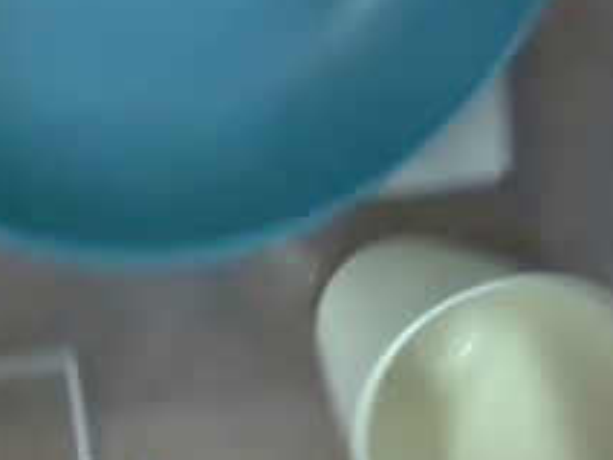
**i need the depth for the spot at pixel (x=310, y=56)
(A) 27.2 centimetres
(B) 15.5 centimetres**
(A) 27.2 centimetres

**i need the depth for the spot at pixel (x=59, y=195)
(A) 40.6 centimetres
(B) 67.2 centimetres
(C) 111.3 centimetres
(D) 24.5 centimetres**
(D) 24.5 centimetres

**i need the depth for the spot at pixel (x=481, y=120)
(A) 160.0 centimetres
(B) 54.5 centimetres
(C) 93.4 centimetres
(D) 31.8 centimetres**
(D) 31.8 centimetres

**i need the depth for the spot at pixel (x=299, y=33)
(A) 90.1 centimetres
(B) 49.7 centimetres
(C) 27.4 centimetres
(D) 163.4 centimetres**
(C) 27.4 centimetres

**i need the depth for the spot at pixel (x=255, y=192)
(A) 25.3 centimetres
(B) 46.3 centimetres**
(A) 25.3 centimetres

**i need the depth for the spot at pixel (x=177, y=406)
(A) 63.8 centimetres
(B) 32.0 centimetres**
(B) 32.0 centimetres

